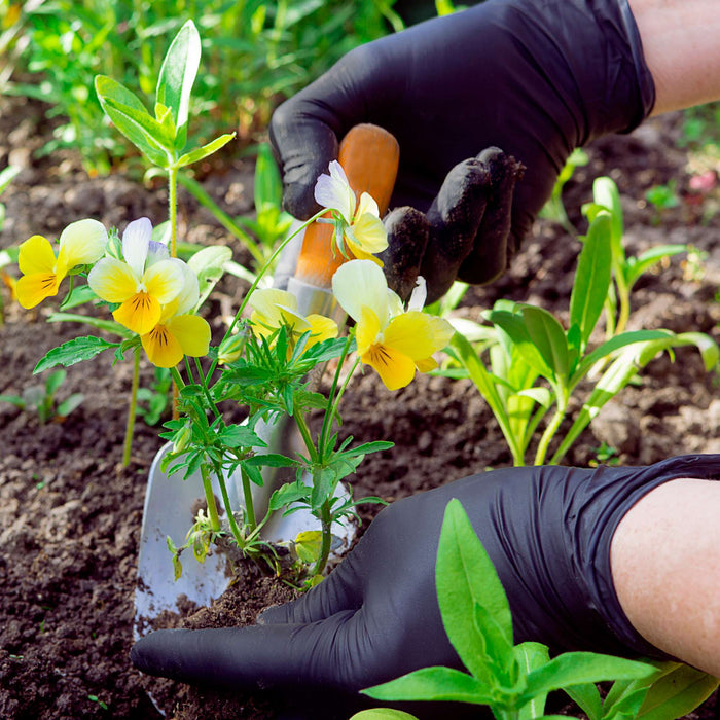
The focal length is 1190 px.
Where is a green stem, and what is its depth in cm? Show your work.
Position in the image: (132, 407)
Edge pixels: (126, 466), (138, 346)
Size in pixels = √((138 - 126)² + (466 - 346)²) = 121 px
Actual size ≈ 5.4 cm
Distance = focal length · actual size / size in pixels = 1190 · 5.4 / 121 = 53.1 cm
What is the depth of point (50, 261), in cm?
38.4
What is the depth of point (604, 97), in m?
0.57
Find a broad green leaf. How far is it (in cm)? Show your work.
Position in the image: (468, 594)
Edge pixels: (447, 503), (489, 680)
Size in pixels = √((489 - 447)² + (680 - 503)²) = 182 px
Actual size ≈ 5.2 cm
Distance = focal length · actual size / size in pixels = 1190 · 5.2 / 182 = 34.0 cm
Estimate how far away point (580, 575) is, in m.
0.38
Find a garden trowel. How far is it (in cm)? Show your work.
Position in the image: (183, 495)
Edge pixels: (142, 635), (389, 133)
Size in pixels = √((389 - 142)² + (635 - 133)²) = 559 px
Actual size ≈ 22.5 cm
Distance = focal length · actual size / size in pixels = 1190 · 22.5 / 559 = 47.9 cm
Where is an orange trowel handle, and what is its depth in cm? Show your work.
Position in the image: (363, 177)
Edge pixels: (306, 282), (384, 130)
Size in pixels = √((384 - 306)² + (282 - 130)²) = 171 px
Actual size ≈ 6.9 cm
Distance = focal length · actual size / size in pixels = 1190 · 6.9 / 171 = 48.0 cm
